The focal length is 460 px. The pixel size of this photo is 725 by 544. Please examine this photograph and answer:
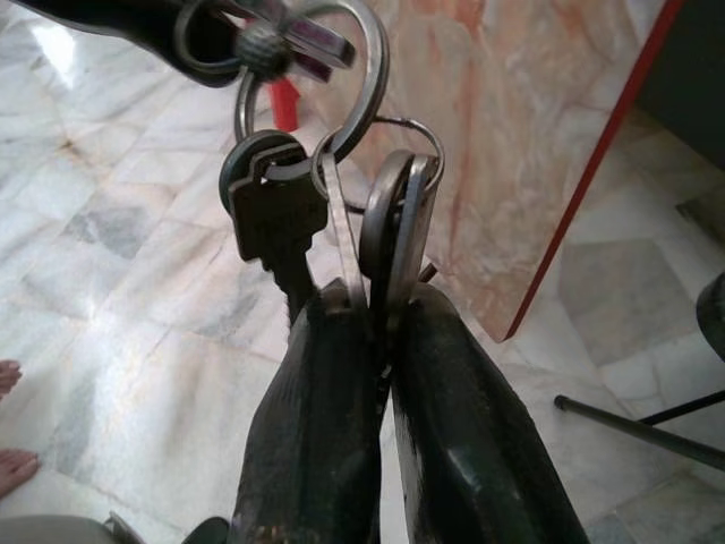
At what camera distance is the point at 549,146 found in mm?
393

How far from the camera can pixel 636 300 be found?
91.9 centimetres

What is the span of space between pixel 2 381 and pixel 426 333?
107.1 centimetres

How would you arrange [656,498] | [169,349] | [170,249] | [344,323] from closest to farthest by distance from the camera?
[344,323], [656,498], [169,349], [170,249]

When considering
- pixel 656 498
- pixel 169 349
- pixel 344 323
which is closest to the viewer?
pixel 344 323

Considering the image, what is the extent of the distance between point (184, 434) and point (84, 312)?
1.351ft

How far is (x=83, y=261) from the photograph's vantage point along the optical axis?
112.2cm

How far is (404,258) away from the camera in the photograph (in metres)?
0.077

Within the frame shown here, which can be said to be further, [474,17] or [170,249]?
[170,249]

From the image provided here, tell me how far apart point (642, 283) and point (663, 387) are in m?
0.219

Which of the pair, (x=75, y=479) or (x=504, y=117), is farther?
(x=75, y=479)

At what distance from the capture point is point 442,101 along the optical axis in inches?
20.44

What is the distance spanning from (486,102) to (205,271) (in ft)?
2.643

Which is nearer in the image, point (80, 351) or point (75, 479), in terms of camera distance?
point (75, 479)

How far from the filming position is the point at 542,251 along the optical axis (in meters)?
0.462

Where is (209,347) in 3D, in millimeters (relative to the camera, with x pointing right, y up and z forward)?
(-317, -166, 942)

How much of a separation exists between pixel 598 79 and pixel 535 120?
7.2 cm

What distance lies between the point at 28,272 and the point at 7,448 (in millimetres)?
446

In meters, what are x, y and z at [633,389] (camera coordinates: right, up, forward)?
(0.494, -0.222, 0.826)

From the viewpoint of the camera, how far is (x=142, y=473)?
2.626 feet

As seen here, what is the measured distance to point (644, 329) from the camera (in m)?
0.885

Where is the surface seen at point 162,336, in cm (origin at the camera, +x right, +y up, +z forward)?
(-42.6, -14.6, 97.0)

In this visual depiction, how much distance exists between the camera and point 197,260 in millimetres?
1089
